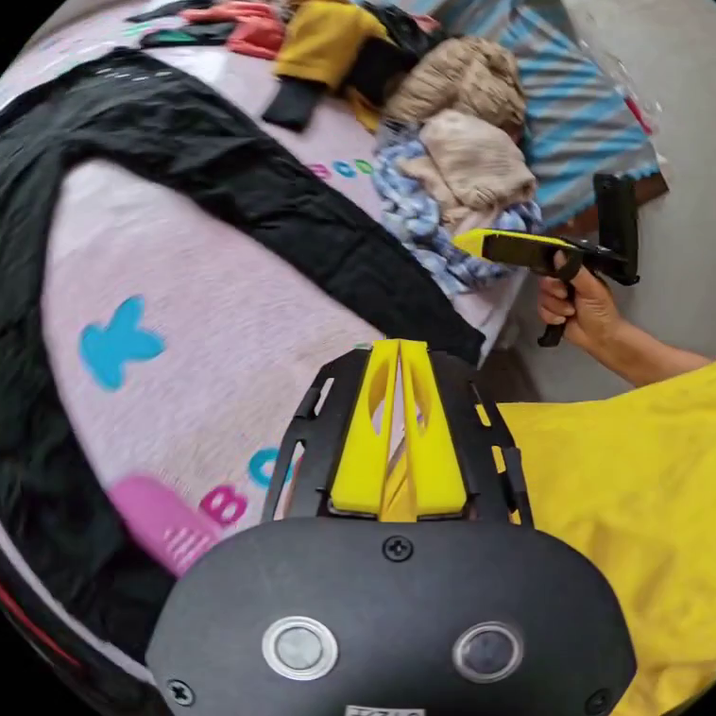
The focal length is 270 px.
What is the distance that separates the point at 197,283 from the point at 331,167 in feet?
0.941

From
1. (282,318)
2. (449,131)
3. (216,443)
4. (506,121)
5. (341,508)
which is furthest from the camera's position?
(506,121)

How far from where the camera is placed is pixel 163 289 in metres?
0.210

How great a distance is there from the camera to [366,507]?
2.49 inches

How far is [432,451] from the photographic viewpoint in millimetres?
74

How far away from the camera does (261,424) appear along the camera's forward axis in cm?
23.1

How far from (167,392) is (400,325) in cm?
27.0

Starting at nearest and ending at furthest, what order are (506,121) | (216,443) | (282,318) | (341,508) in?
(341,508), (216,443), (282,318), (506,121)

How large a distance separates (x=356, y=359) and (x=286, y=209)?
0.895ft

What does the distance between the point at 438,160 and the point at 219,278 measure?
1.367 feet

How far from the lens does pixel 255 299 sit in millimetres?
258

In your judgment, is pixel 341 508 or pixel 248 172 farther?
pixel 248 172

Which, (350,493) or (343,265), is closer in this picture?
(350,493)

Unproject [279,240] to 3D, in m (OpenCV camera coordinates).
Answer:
(-0.093, -0.133, 0.282)

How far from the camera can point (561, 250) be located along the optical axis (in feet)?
0.532

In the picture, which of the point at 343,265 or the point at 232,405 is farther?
the point at 343,265

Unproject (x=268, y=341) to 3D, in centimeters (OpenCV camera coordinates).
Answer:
(-8.8, -1.6, 25.6)

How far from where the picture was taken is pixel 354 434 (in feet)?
0.267

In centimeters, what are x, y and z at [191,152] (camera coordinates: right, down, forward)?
(-21.6, -24.6, 23.3)

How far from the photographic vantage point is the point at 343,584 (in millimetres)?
42

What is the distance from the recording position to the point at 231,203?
0.253 m

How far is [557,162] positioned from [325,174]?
749 millimetres

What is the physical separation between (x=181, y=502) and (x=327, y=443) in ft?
0.632
